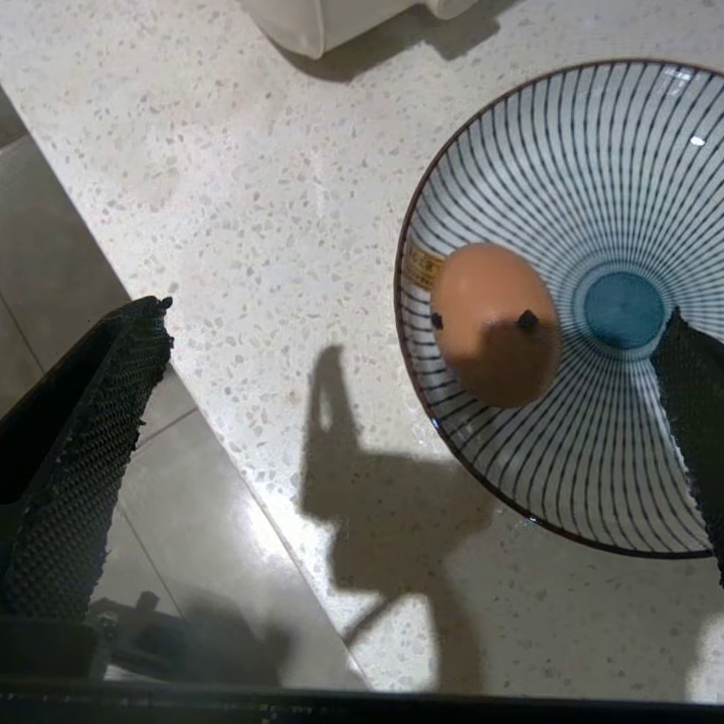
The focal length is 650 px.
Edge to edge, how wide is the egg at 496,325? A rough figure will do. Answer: Approx. 4 cm.
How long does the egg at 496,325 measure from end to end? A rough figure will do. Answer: Approx. 6 cm.
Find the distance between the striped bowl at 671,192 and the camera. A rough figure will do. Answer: Approx. 25 cm.
